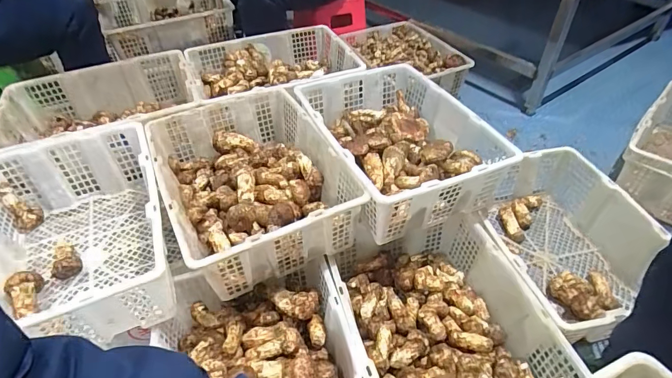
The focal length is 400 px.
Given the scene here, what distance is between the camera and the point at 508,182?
42.84 inches

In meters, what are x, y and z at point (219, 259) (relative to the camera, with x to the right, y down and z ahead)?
(-0.190, 0.115, 0.644)

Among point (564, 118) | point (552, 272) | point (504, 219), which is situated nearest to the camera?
point (552, 272)

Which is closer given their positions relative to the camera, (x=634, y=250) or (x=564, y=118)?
(x=634, y=250)

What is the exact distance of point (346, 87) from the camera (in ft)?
3.462

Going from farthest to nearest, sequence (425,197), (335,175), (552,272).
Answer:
(552,272), (335,175), (425,197)

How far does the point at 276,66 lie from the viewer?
1210mm

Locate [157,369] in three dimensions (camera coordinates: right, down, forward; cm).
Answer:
(-14.0, 14.1, 31.0)

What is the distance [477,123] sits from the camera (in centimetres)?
89.9

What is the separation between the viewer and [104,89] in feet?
3.612

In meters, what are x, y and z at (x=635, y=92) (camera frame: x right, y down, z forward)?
(1.194, -0.384, 1.578)

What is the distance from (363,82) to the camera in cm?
107.7

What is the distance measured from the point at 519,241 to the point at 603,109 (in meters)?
0.851

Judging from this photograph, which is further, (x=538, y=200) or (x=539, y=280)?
(x=538, y=200)

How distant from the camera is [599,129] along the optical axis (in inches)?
55.91

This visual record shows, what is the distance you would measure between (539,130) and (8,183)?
153.9 cm

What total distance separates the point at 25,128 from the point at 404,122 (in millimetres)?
967

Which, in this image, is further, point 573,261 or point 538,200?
point 538,200

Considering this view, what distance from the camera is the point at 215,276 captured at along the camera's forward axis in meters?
0.690

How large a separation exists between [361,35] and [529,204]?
947 mm

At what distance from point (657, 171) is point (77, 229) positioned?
4.655 feet

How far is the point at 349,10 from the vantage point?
61.24 inches

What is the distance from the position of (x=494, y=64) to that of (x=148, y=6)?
1.289m
